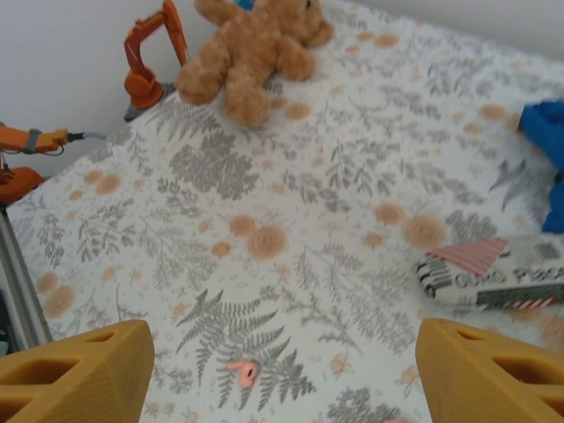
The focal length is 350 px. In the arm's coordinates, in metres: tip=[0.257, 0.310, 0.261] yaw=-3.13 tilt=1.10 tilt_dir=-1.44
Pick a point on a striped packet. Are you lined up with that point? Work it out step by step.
Striped packet: pixel (489, 273)
Where the gripper would land, going straight down: (352, 419)
Offset right in the picture ~ 0.132 m
Offset up in the picture ~ 0.102 m
Picture right, in the arm's axes = (cos(yaw), sin(yaw)) = (cos(-3.13), sin(-3.13)) = (-1.000, -0.012)
Picture up, in the arm's axes = (-sin(yaw), cos(yaw)) = (0.012, -1.000)
Move = offset right * picture right + offset up * picture up = 0.132 * (-1.000, -0.012) + 0.102 * (0.012, -1.000) = (-0.131, -0.104) m
New position = tip + move = (0.257, 0.310) + (-0.131, -0.104) = (0.126, 0.206) m
Distance to move = sqrt((-0.131)**2 + (-0.104)**2) = 0.167 m
Lined up (within 0.02 m)? 0.167 >= 0.02, so no
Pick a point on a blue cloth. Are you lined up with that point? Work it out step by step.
Blue cloth: pixel (546, 145)
Where the gripper would land, going straight down: (352, 419)
Offset right in the picture ~ 0.230 m
Offset up in the picture ~ 0.233 m
Picture right, in the arm's axes = (cos(yaw), sin(yaw)) = (cos(-3.13), sin(-3.13)) = (-1.000, -0.012)
Picture up, in the arm's axes = (-sin(yaw), cos(yaw)) = (0.012, -1.000)
Move = offset right * picture right + offset up * picture up = 0.230 * (-1.000, -0.012) + 0.233 * (0.012, -1.000) = (-0.227, -0.236) m
New position = tip + move = (0.257, 0.310) + (-0.227, -0.236) = (0.030, 0.074) m
Distance to move = sqrt((-0.227)**2 + (-0.236)**2) = 0.327 m
Lined up (within 0.02 m)? 0.327 >= 0.02, so no
